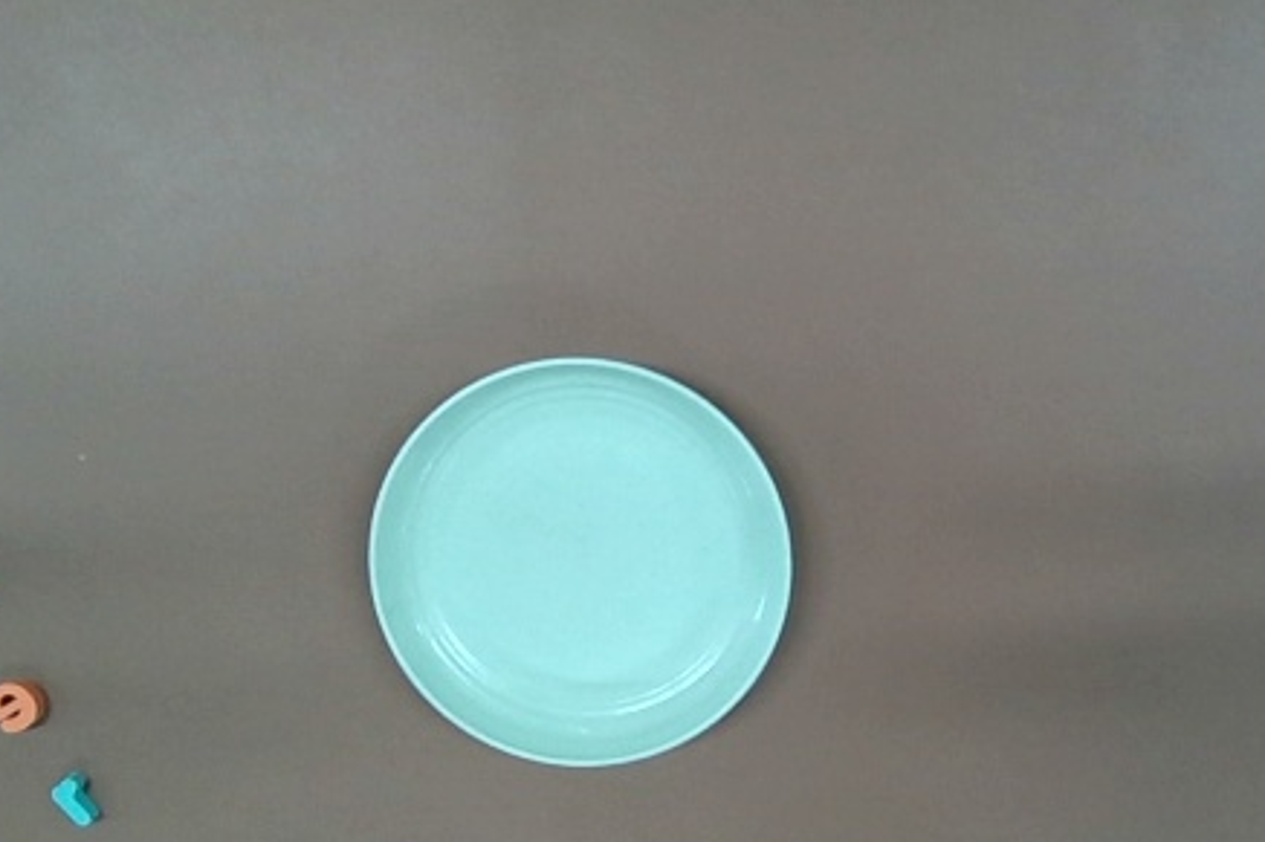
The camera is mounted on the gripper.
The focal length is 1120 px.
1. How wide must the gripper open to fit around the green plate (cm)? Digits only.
20.1
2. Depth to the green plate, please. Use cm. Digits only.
54.6
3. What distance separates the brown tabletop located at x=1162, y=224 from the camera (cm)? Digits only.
51.1
